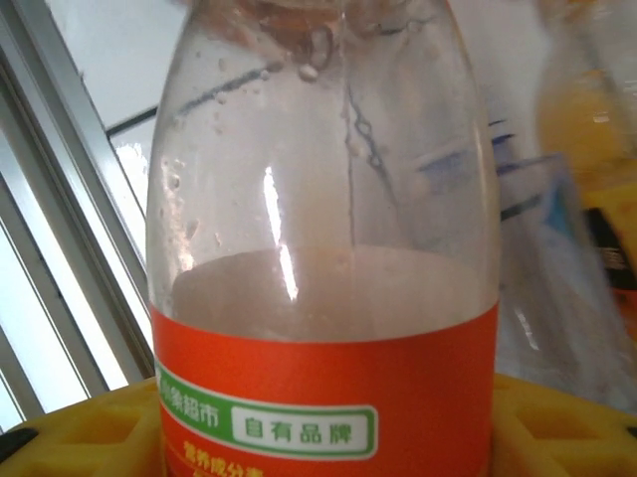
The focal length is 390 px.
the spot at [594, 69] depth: 16.1 cm.
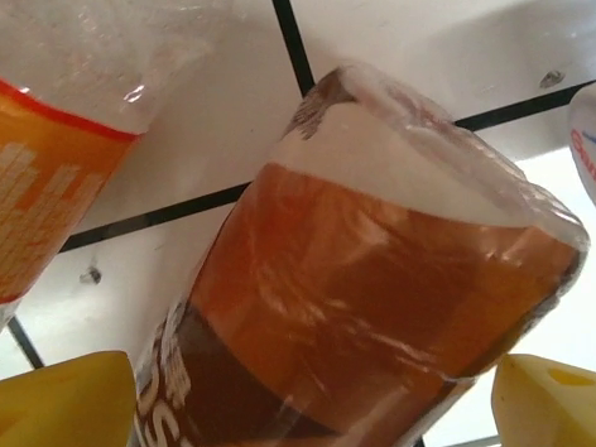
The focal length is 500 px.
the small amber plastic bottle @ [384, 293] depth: 6.7 cm.
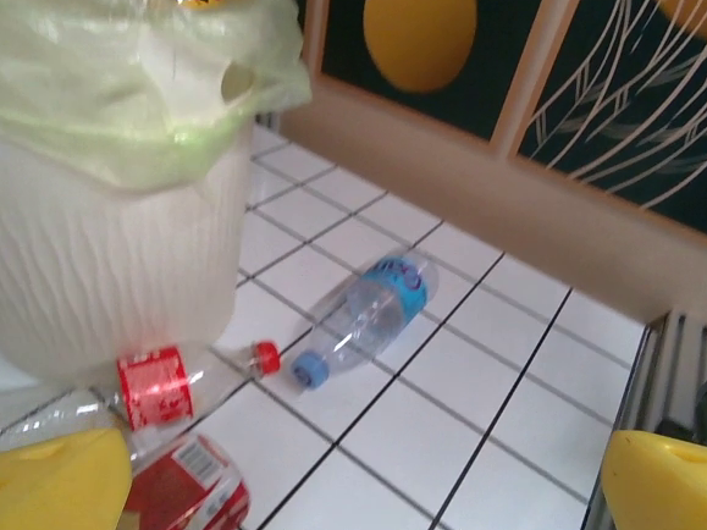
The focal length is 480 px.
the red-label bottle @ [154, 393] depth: 35.4 cm.
